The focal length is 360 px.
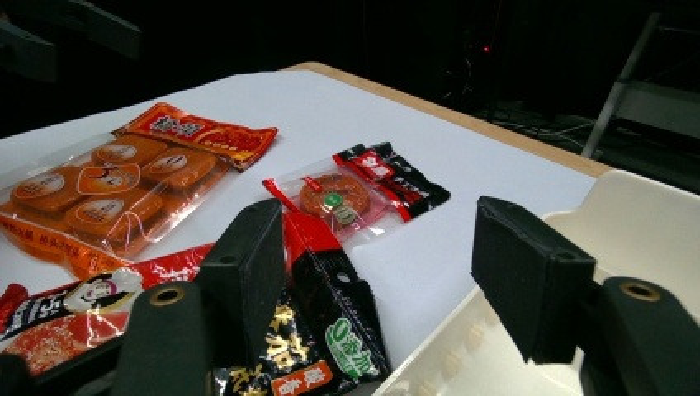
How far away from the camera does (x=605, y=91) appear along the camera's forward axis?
70.03 inches

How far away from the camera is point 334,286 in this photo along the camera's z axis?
0.766 ft

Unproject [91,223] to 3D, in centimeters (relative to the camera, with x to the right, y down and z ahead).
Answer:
(-20.8, 2.1, 28.8)

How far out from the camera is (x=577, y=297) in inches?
2.69

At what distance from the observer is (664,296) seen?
0.203 feet

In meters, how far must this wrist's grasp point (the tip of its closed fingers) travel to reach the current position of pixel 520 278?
0.047

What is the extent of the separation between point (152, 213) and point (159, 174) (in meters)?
0.056

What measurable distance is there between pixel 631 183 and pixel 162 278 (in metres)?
0.306

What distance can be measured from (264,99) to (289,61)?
3.577 feet

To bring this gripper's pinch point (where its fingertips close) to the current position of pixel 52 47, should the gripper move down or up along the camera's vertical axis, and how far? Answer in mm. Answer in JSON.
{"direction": "up", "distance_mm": 93}

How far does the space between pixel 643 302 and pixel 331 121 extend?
44.7 centimetres

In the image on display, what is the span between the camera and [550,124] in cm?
189.1

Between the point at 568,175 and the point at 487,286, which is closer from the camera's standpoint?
the point at 487,286

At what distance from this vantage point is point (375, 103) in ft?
1.735

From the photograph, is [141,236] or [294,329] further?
[141,236]

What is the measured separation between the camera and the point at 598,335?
64mm

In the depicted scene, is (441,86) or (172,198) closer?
(172,198)

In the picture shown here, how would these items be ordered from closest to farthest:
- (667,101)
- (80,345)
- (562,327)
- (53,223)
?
(562,327)
(80,345)
(53,223)
(667,101)

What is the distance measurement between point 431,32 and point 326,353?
1.602 meters

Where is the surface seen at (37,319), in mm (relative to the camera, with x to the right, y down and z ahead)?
(-177, 69, 203)

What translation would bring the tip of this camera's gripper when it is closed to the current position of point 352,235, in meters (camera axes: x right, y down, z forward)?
(-0.006, 0.025, 0.192)

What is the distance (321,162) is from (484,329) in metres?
0.230

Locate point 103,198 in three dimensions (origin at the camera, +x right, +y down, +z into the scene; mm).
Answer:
(-216, 1, 313)

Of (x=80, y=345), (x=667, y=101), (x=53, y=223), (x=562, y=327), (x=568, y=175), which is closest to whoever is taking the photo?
(x=562, y=327)

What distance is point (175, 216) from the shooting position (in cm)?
32.4

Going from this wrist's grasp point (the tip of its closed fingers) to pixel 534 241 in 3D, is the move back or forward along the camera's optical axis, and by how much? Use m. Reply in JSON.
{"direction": "back", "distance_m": 0.039}

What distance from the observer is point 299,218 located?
0.287 metres
